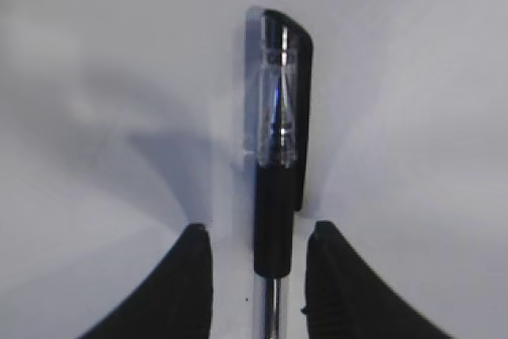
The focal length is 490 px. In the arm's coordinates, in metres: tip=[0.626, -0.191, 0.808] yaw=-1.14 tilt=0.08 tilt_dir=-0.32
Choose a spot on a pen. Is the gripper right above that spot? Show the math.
Pen: at (278, 112)
Going straight down, the gripper lands at: (255, 221)
Error right in the image ≈ 0.006 m
Error up in the image ≈ 0.029 m
Image right, in the arm's axes = (cos(yaw), sin(yaw)) = (cos(-1.14), sin(-1.14)) = (0.418, -0.909)
Image up, in the arm's axes = (-sin(yaw), cos(yaw)) = (0.909, 0.418)
Move = error right · image right + error up · image up = 0.006 · (0.418, -0.909) + 0.029 · (0.909, 0.418) = (0.029, 0.007) m
Target = tip + move = (0.626, -0.191) + (0.029, 0.007) = (0.655, -0.184) m
Length of the move = √(0.029² + 0.007²) = 0.030 m
Lined up (within 0.02 m)? 0.030 ≥ 0.02, so no
